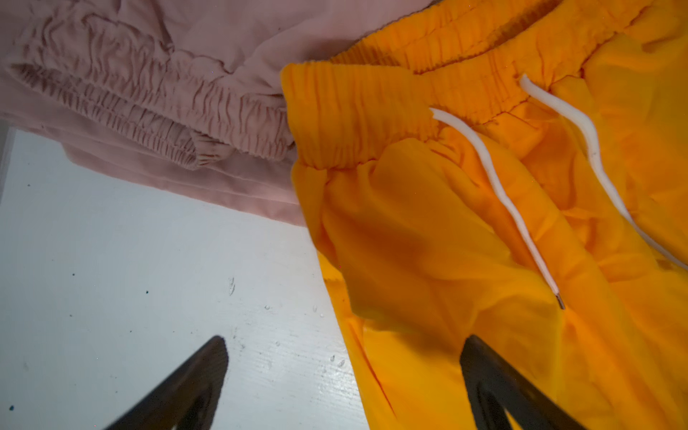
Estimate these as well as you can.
the spot at pixel x=233, y=140 depth from viewpoint (cm):
14.6
measured depth of the white drawstring at x=503, y=194 (cm):
14.5
nearest pick (the spot at pixel x=517, y=225, the spot at pixel x=137, y=407):
spot at pixel x=137, y=407
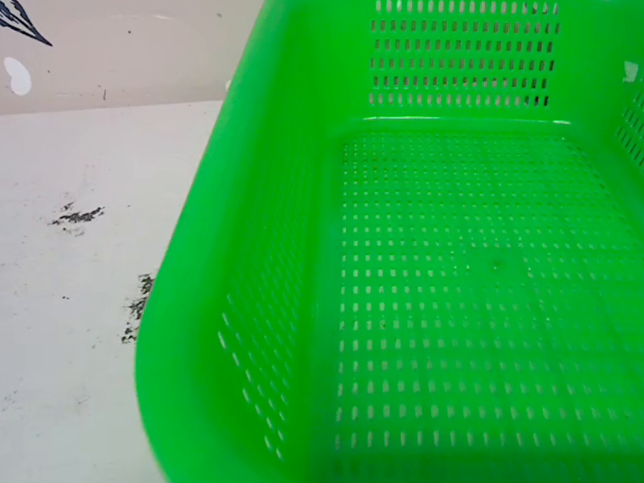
the spot at pixel x=82, y=350 depth from viewpoint (cm):
27.5
measured depth of the spot at pixel x=592, y=134 (cm):
37.7
nearest pick (the spot at pixel x=442, y=108, the spot at pixel x=78, y=410):
spot at pixel x=78, y=410
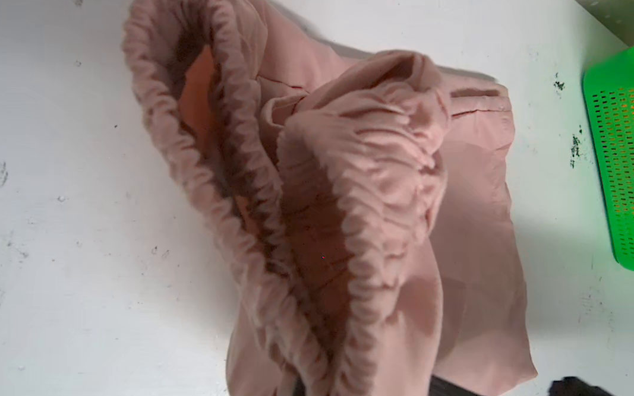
the spot at pixel x=571, y=167 depth from viewpoint (cm):
56.7
measured depth of the spot at pixel x=99, y=94 (cm):
25.0
nearest pick (the spot at pixel x=74, y=180, the spot at pixel x=535, y=286):
spot at pixel x=74, y=180
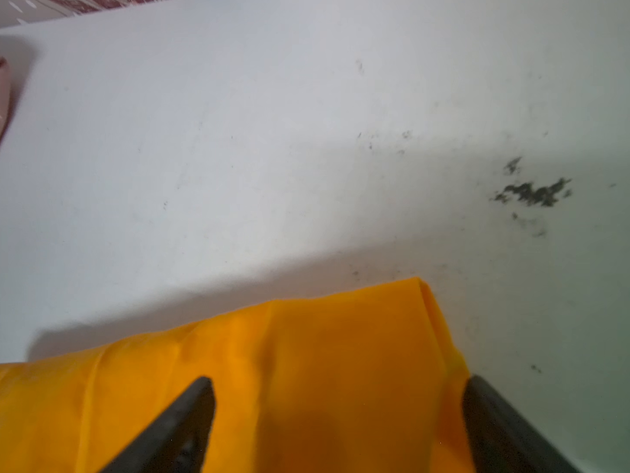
the orange shorts at x=284, y=359 depth from viewpoint (cm):
11.3
measured depth of the spot at pixel x=306, y=145 (cm):
17.2
nearest pick (the spot at pixel x=468, y=21, the spot at pixel x=121, y=296):
spot at pixel x=468, y=21
